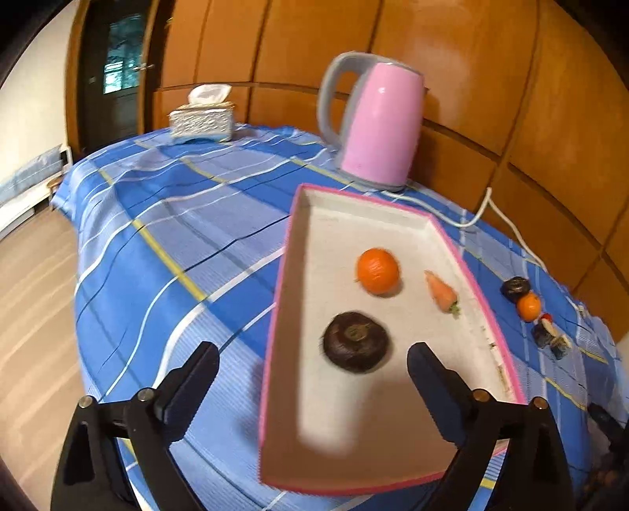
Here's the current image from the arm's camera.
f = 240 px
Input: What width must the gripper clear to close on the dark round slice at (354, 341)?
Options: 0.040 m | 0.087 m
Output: 0.040 m
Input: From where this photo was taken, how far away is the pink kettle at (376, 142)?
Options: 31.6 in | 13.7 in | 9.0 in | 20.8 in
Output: 13.7 in
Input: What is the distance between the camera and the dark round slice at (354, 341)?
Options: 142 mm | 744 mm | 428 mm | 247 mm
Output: 142 mm
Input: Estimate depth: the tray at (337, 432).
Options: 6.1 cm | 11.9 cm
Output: 11.9 cm
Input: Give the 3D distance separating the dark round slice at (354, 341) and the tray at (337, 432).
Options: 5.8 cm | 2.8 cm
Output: 5.8 cm
